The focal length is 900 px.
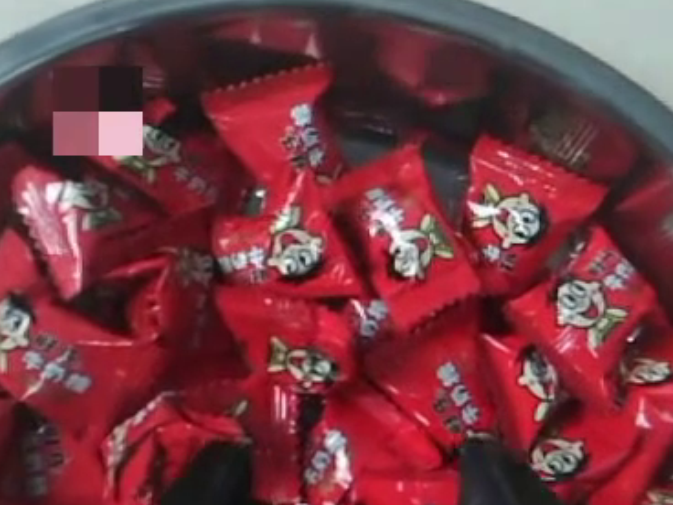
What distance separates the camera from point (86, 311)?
187mm

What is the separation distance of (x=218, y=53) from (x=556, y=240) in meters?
0.085

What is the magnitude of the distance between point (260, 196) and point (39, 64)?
0.055 meters

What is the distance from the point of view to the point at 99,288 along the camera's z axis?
189 mm

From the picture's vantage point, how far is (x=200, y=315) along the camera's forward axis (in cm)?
19.5

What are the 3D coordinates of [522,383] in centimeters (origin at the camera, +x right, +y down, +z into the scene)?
(3.9, 2.8, 18.9)

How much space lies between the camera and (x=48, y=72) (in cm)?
18.9

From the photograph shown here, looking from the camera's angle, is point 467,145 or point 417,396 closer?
point 417,396

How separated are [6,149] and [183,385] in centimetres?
6.3

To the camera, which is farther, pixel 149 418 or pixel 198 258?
pixel 198 258

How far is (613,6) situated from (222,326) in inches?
4.91

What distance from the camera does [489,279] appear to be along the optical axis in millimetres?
193

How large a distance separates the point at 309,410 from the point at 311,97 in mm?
70

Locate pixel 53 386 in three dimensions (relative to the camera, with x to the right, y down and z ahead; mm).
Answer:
(-57, 27, 184)

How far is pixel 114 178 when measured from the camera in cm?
19.8

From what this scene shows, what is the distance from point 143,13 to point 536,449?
12.3 cm

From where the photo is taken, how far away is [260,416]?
0.195 m

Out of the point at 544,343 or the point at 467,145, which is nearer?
the point at 544,343

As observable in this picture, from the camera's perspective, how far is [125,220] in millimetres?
194

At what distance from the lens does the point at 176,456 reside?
17.6 centimetres

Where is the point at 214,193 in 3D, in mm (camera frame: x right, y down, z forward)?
(-28, -14, 208)
